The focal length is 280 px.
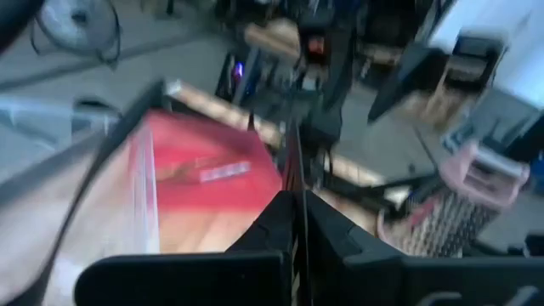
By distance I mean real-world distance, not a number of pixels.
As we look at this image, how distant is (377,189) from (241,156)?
1.040ft

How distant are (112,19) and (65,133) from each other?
2527 millimetres

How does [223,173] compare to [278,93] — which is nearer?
[223,173]

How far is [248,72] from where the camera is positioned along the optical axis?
1.91m

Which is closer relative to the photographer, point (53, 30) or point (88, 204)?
point (88, 204)

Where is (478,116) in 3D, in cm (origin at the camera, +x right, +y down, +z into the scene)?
(194.2, -36.8, 258.8)

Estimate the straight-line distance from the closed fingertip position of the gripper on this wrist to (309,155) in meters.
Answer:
0.53

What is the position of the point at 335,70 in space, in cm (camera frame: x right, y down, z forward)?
(5.9, -8.2, 26.4)

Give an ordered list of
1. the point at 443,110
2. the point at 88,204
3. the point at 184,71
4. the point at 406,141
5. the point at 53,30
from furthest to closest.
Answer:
the point at 443,110 > the point at 406,141 > the point at 184,71 > the point at 53,30 > the point at 88,204

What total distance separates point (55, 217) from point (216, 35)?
4.41m

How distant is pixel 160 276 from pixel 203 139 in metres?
0.59

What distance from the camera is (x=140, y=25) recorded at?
3418 millimetres

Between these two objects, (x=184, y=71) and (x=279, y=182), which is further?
(x=184, y=71)

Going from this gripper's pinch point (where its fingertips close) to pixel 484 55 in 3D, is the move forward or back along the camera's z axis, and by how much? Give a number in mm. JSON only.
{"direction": "forward", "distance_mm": 112}

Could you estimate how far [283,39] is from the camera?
188.0 centimetres

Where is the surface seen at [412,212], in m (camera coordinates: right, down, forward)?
(0.271, 0.112, 0.534)

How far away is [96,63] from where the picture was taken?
2376mm

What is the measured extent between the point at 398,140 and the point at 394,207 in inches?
133.15

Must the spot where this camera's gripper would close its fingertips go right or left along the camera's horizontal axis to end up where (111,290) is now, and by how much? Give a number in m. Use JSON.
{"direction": "left", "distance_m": 0.031}

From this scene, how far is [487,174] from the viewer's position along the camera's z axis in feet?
1.61

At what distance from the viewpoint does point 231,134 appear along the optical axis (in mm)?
613

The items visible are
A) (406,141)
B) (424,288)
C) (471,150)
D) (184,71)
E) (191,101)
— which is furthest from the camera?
(406,141)

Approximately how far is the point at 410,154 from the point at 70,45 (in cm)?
372.4

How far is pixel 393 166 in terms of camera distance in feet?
9.87

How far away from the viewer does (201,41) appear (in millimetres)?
3815

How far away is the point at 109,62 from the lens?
2.47 metres

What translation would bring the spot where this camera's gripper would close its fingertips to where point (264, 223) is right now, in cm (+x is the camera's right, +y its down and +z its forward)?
(-1.3, -0.1, -3.5)
